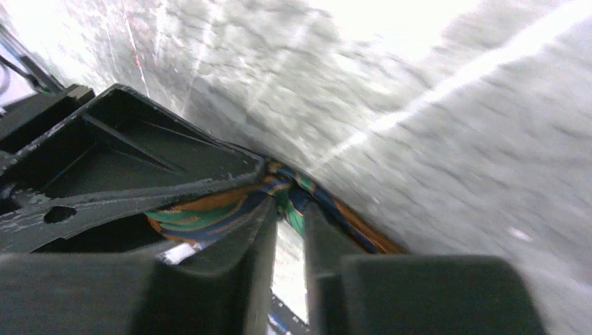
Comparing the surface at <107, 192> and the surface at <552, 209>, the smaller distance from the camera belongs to the surface at <552, 209>.
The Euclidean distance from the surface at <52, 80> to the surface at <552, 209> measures 0.57 meters.
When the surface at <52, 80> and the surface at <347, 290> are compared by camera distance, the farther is the surface at <52, 80>.
